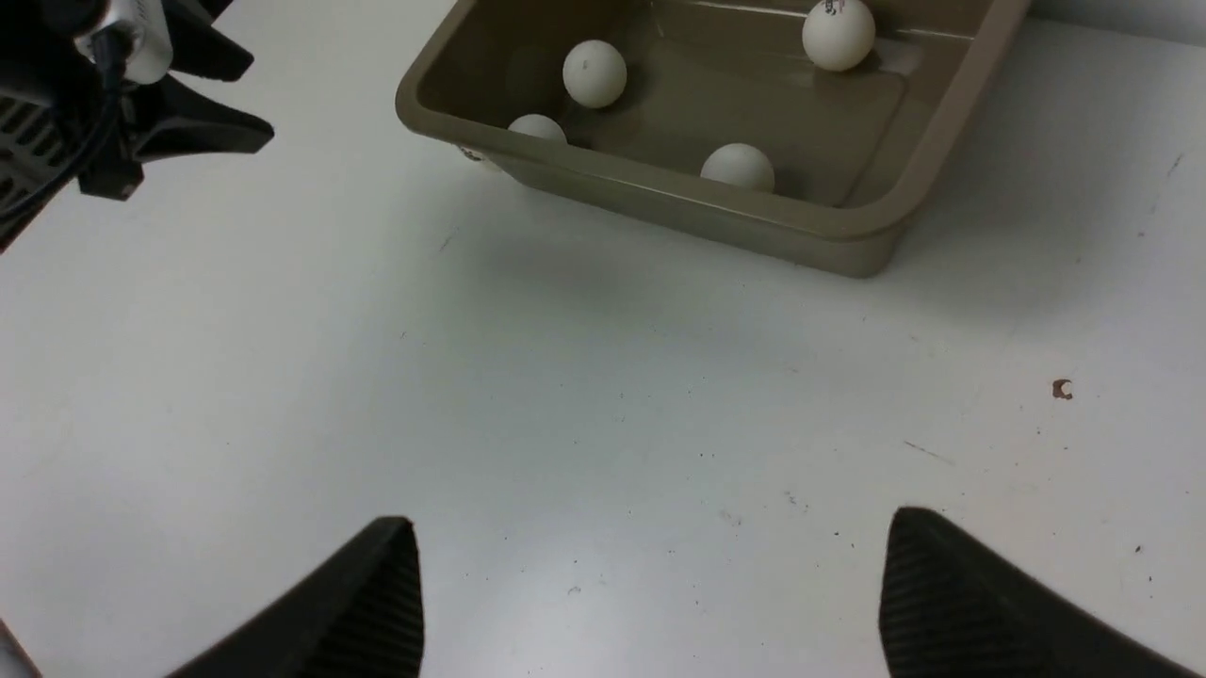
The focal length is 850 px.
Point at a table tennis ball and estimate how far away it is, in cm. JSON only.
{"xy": [592, 72], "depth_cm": 53.1}
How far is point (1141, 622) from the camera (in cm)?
33.0
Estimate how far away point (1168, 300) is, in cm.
38.7
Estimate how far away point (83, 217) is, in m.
0.71
